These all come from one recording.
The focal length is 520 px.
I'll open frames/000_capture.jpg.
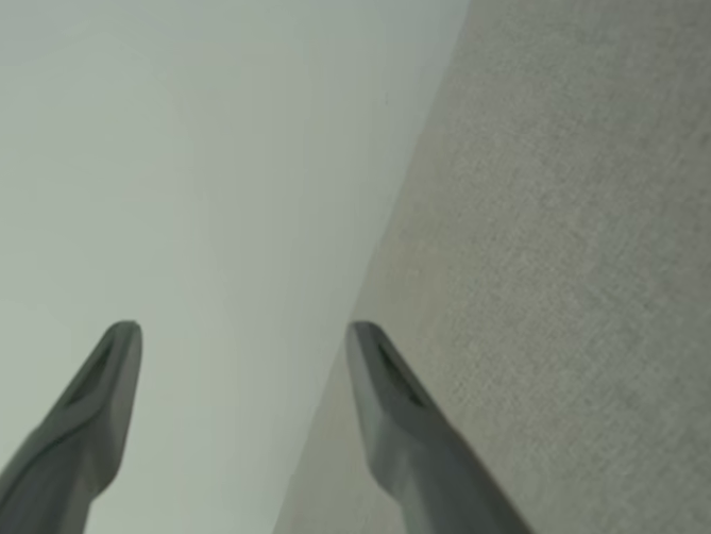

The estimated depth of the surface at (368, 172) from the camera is 63.8 cm.
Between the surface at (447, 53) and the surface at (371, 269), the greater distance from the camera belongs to the surface at (447, 53).
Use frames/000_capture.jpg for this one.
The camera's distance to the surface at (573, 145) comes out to 24.0 cm.
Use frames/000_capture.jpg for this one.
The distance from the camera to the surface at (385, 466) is 8.5 cm.
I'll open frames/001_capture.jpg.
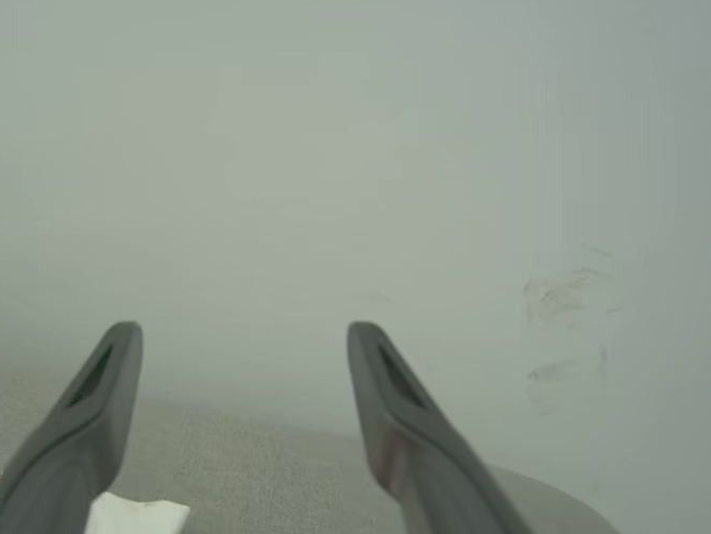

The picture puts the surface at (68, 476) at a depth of 6.7 cm.
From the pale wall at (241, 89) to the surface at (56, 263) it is 28.7 cm.
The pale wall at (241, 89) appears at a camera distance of 51.6 cm.
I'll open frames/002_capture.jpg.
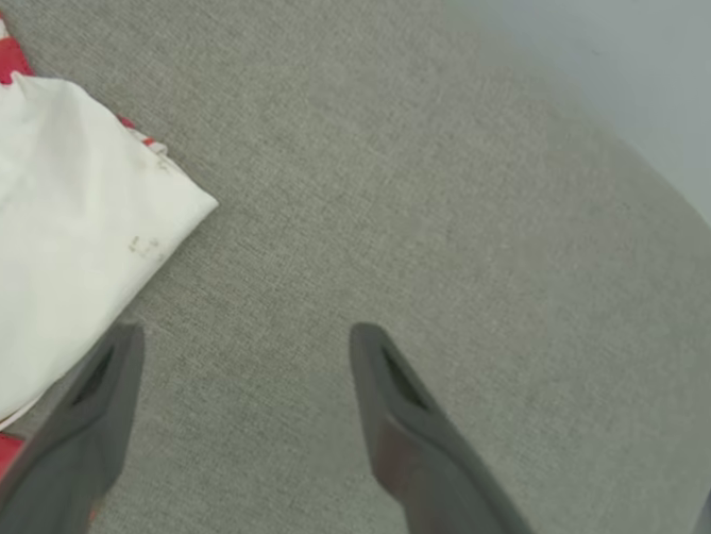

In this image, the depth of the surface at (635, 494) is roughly 31.0 cm.
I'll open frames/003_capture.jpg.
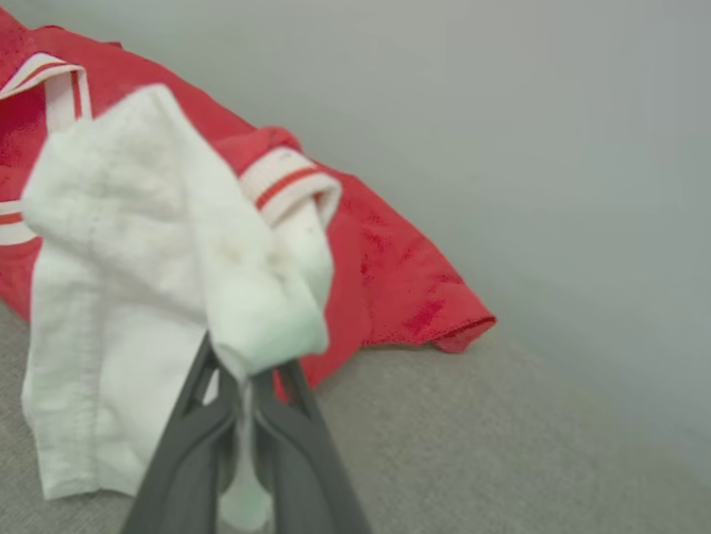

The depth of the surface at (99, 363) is 12.7 cm.
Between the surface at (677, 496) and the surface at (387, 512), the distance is 16.2 cm.
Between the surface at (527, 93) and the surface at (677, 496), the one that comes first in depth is the surface at (677, 496).
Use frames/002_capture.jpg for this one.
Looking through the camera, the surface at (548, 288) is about 29.1 cm away.
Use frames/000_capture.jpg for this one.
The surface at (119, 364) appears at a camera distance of 8.7 cm.
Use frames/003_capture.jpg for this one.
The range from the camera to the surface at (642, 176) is 38.7 cm.
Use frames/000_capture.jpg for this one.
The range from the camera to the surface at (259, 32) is 54.1 cm.
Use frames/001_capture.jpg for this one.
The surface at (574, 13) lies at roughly 52.8 cm from the camera.
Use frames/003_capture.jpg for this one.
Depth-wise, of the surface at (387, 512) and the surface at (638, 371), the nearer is the surface at (387, 512).
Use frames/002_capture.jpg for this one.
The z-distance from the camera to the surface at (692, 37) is 43.1 cm.
